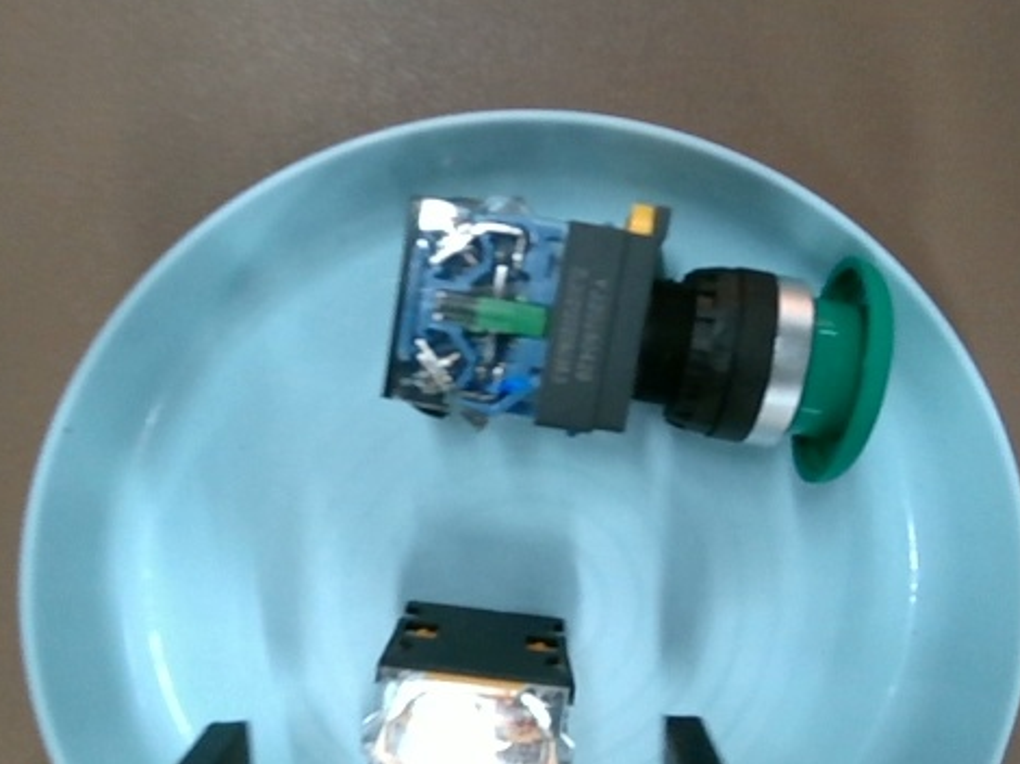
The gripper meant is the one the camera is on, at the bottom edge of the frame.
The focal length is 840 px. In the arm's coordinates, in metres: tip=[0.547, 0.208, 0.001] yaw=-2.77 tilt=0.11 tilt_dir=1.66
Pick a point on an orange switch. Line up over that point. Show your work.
Orange switch: at (467, 663)
Going straight down, the gripper lands at: (459, 748)
Gap right in the image: about 0.003 m
Gap up in the image: about 0.025 m
Image right, in the arm's axes = (cos(yaw), sin(yaw)) = (cos(-2.77), sin(-2.77)) = (-0.932, -0.363)
Image up, in the arm's axes = (-sin(yaw), cos(yaw)) = (0.363, -0.932)
Move = gap right * image right + gap up * image up = 0.003 * (-0.932, -0.363) + 0.025 * (0.363, -0.932) = (0.006, -0.024) m
Target = tip + move = (0.547, 0.208) + (0.006, -0.024) = (0.553, 0.184) m
Distance to move = sqrt(0.006^2 + (-0.024)^2) = 0.025 m
Already lined up (within 0.02 m)? 0.025 >= 0.02, so no
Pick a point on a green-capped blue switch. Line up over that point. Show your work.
Green-capped blue switch: at (615, 333)
Going straight down, the gripper lands at: (459, 748)
Gap right in the image: about 0.028 m
Gap up in the image: about 0.081 m
Image right, in the arm's axes = (cos(yaw), sin(yaw)) = (cos(-2.77), sin(-2.77)) = (-0.932, -0.363)
Image up, in the arm's axes = (-sin(yaw), cos(yaw)) = (0.363, -0.932)
Move = gap right * image right + gap up * image up = 0.028 * (-0.932, -0.363) + 0.081 * (0.363, -0.932) = (0.003, -0.086) m
Target = tip + move = (0.547, 0.208) + (0.003, -0.086) = (0.550, 0.122) m
Distance to move = sqrt(0.003^2 + (-0.086)^2) = 0.086 m
Already lined up (within 0.02 m)? 0.086 >= 0.02, so no
